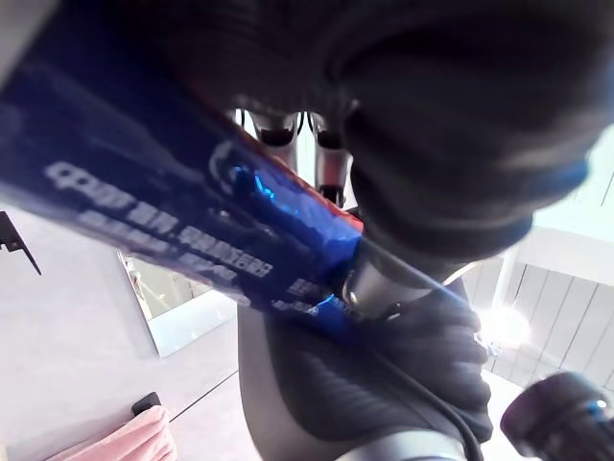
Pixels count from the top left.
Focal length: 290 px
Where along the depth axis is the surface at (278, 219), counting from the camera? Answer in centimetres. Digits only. 9.3
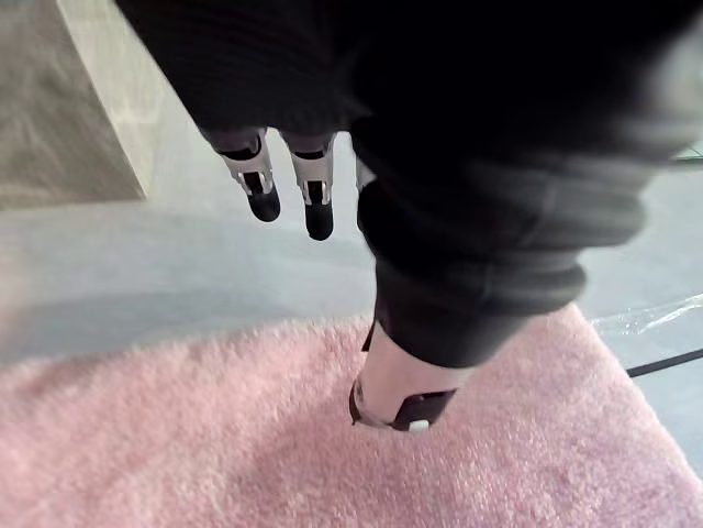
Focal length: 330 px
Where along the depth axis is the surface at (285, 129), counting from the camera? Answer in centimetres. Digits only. 9.2
